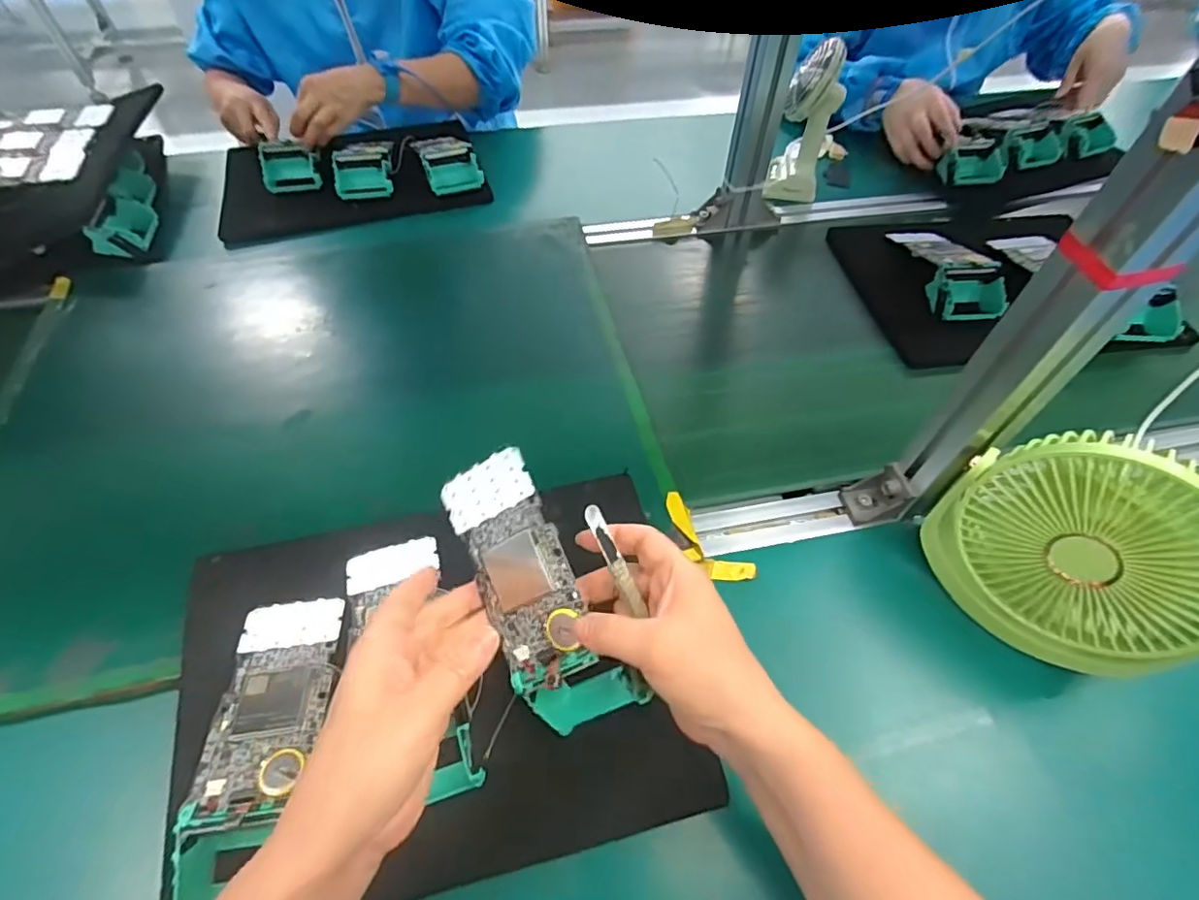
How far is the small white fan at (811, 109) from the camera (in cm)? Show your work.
Edges: (832, 37), (789, 203)
Actual size ≈ 22.2 cm
Size in pixels = √((832 - 789)² + (203 - 37)²) = 171 px
Focal length ≈ 570 px
Distance from the camera = focal length · actual size / size in pixels = 570 · 22.2 / 171 = 74.0 cm
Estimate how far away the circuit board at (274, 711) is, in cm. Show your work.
Edges: (310, 600), (234, 825)
Actual size ≈ 15.1 cm
Size in pixels = √((310 - 234)² + (825 - 600)²) = 237 px
Distance from the camera = focal length · actual size / size in pixels = 570 · 15.1 / 237 = 36.3 cm
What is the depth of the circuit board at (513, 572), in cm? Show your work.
Edges: (472, 466), (554, 672)
Actual size ≈ 13.7 cm
Size in pixels = √((554 - 472)² + (672 - 466)²) = 222 px
Distance from the camera = focal length · actual size / size in pixels = 570 · 13.7 / 222 = 35.2 cm
